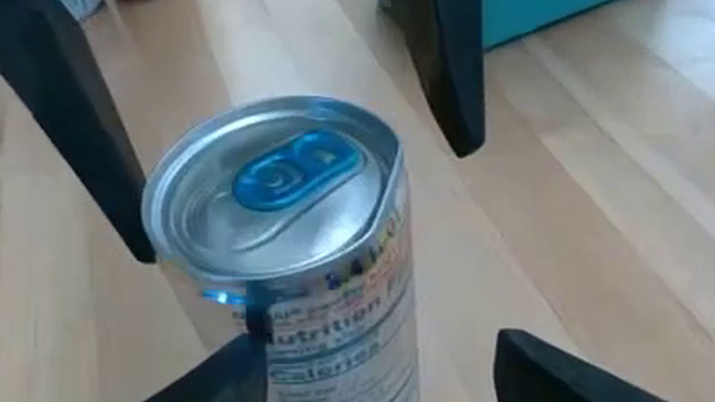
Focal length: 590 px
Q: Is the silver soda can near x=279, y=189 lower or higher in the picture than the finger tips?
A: The silver soda can near x=279, y=189 is higher in the picture.
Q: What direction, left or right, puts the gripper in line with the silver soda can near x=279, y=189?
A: Easy: left.
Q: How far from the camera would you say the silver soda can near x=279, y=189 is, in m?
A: 0.113 metres or so.
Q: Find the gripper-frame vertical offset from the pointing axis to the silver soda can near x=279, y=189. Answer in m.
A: It's 0.030 metres up.
